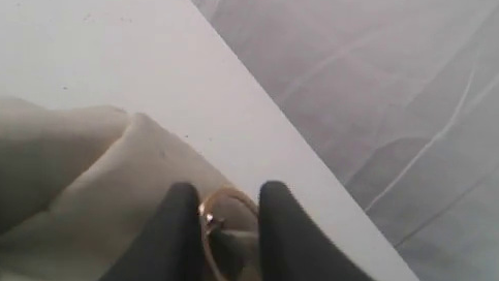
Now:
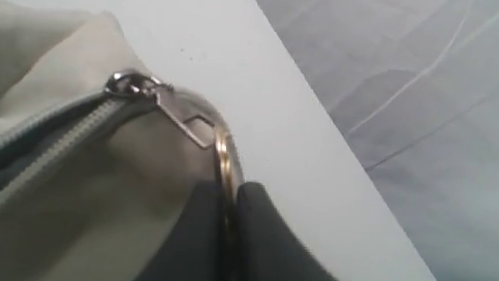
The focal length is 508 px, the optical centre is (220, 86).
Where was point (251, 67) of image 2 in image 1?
[258, 149]
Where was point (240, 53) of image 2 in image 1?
[244, 134]
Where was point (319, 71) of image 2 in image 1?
[324, 146]
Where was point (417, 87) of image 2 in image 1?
[432, 153]
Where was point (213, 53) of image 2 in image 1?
[216, 137]
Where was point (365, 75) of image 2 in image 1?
[374, 146]
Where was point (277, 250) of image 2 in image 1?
on the gripper
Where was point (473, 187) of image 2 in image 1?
out of view
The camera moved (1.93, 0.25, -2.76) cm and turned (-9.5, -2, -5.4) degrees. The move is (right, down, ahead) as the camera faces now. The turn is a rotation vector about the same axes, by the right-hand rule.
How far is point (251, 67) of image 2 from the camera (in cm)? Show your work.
In image 1: (258, 149)
Lens distortion: small
Without the rotation = (258, 149) rotated by (9.5, 2, 5.4) degrees = (273, 69)
Disparity in x = 273 - 251 = 22 px
Pixels from centre = 273 - 220 = 53 px
Depth = (focal length * move right - pixels from centre * move ahead) / disparity = (508 * 1.93 - 53 * (-2.76)) / 22 = (980.44 - (-146.28)) / 22 = 1126.72 / 22 = 51.2 cm
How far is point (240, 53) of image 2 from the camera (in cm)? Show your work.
In image 1: (244, 134)
Lens distortion: small
Without the rotation = (244, 134) rotated by (9.5, 2, 5.4) degrees = (261, 53)
Disparity in x = 261 - 240 = 21 px
Pixels from centre = 261 - 220 = 41 px
Depth = (focal length * move right - pixels from centre * move ahead) / disparity = (508 * 1.93 - 41 * (-2.76)) / 21 = (980.44 - (-113.16)) / 21 = 1093.6 / 21 = 52.1 cm
